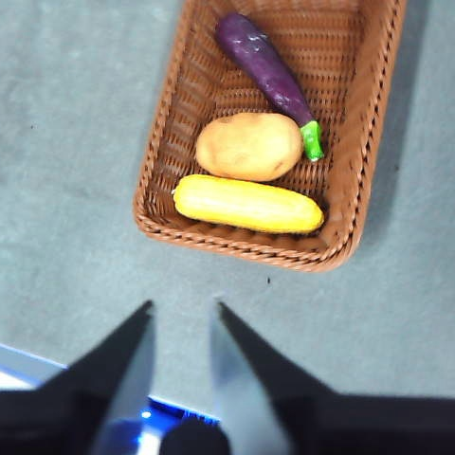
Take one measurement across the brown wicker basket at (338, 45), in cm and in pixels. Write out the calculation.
Real span: about 19.1 cm
Edges: (160, 98), (379, 140)
Span in pixels = sqrt((379 - 160)^2 + (140 - 98)^2) = 223 px
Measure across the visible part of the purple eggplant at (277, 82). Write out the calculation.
Real span: about 2.9 cm
Edges: (264, 93), (291, 72)
Span in pixels = sqrt((291 - 264)^2 + (93 - 72)^2) = 34 px
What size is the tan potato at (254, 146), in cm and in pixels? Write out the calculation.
Real span: about 8.9 cm
Edges: (196, 146), (301, 146)
Span in pixels = 301 - 196 = 105 px
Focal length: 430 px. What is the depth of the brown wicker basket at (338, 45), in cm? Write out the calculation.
Depth = focal length * real span / span in pixels = 430 * 19.1 / 223 = 36.8 cm
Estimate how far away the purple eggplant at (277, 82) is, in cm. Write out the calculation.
Depth = focal length * real span / span in pixels = 430 * 2.9 / 34 = 36.7 cm
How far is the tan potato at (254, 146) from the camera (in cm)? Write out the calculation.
Depth = focal length * real span / span in pixels = 430 * 8.9 / 105 = 36.4 cm
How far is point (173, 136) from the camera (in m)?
0.399
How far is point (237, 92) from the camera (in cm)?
42.6
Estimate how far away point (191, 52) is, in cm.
40.4
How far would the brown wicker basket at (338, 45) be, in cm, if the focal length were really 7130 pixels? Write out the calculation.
Depth = focal length * real span / span in pixels = 7130 * 19.1 / 223 = 610.7 cm
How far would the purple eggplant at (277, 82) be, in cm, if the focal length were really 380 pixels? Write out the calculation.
Depth = focal length * real span / span in pixels = 380 * 2.9 / 34 = 32.4 cm
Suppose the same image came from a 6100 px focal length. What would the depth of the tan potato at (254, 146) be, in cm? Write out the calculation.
Depth = focal length * real span / span in pixels = 6100 * 8.9 / 105 = 517.0 cm
